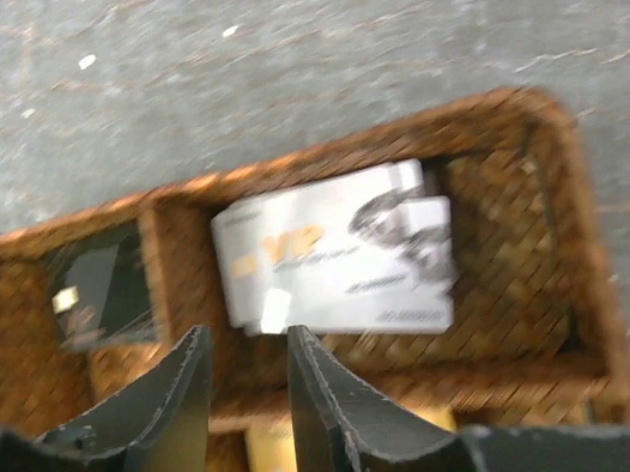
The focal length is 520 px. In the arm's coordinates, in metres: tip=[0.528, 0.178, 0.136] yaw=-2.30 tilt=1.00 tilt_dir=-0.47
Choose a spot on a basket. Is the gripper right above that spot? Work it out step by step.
Basket: pixel (504, 127)
Going straight down, the gripper lands at: (337, 324)
Error right in the image: about 0.074 m
Error up in the image: about 0.074 m
Image right, in the arm's axes = (cos(yaw), sin(yaw)) = (cos(-2.30), sin(-2.30)) = (-0.666, -0.746)
Image up, in the arm's axes = (-sin(yaw), cos(yaw)) = (0.746, -0.666)
Move = error right * image right + error up * image up = 0.074 * (-0.666, -0.746) + 0.074 * (0.746, -0.666) = (0.006, -0.104) m
New position = tip + move = (0.528, 0.178) + (0.006, -0.104) = (0.534, 0.074) m
Distance to move = sqrt(0.006^2 + (-0.104)^2) = 0.104 m
Lined up (within 0.02 m)? 0.104 >= 0.02, so no
